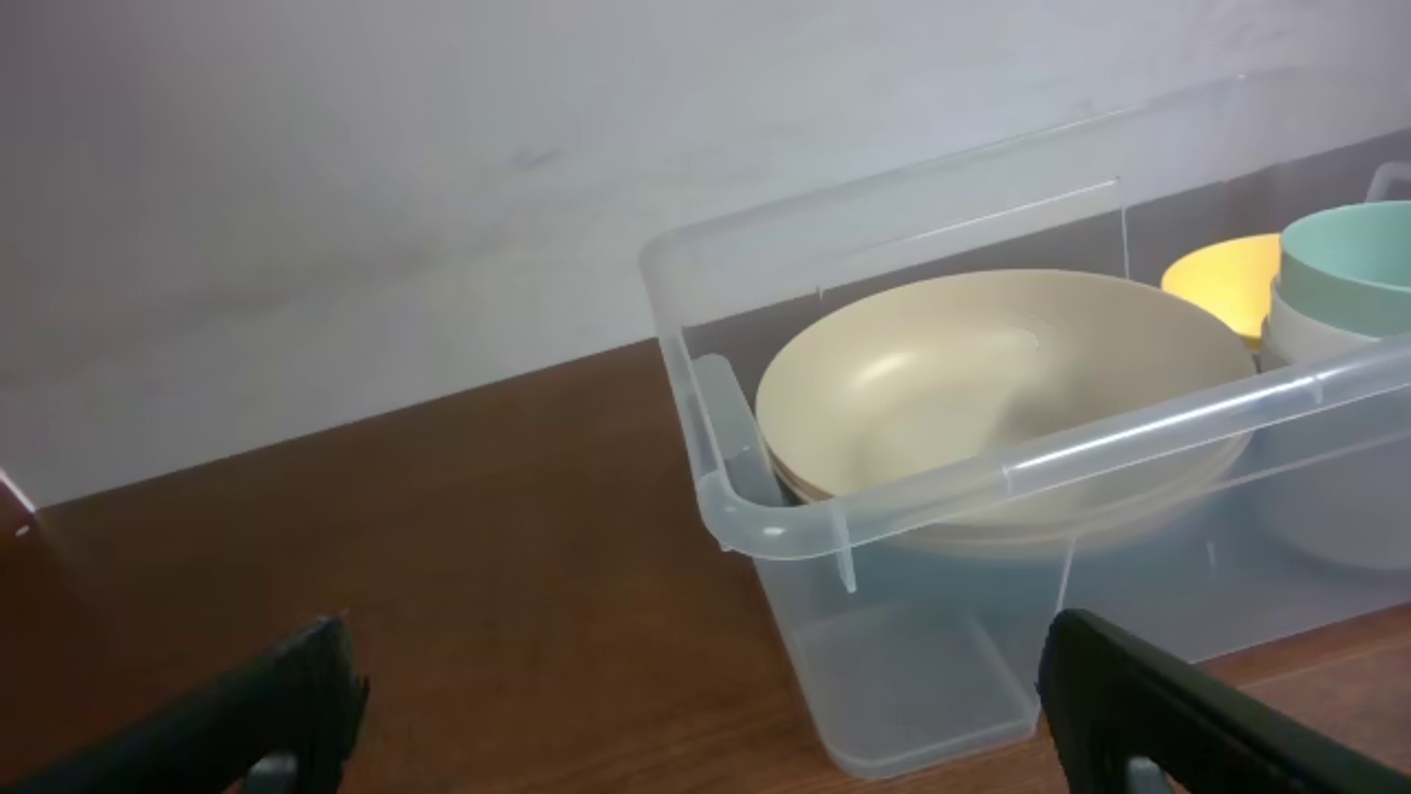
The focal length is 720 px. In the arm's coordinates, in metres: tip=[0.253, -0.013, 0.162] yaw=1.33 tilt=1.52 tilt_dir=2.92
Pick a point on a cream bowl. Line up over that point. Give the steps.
Cream bowl: at (995, 387)
Spot straight below the gripper: below the picture
Offset right in the picture ≈ 0.126 m
Offset up in the picture ≈ 0.273 m
Picture right, in the arm's axes = (cos(yaw), sin(yaw)) = (cos(1.33), sin(1.33)) = (0.238, 0.971)
Picture up, in the arm's axes = (-sin(yaw), cos(yaw)) = (-0.971, 0.238)
Move = offset right * picture right + offset up * picture up = 0.126 * (0.238, 0.971) + 0.273 * (-0.971, 0.238) = (-0.235, 0.187) m
Goal = tip + move = (0.253, -0.013) + (-0.235, 0.187) = (0.018, 0.174) m
Distance to move = sqrt((-0.235)^2 + 0.187^2) = 0.300 m
Lined up to begin with (within 0.02 m)? 0.300 >= 0.02, so no
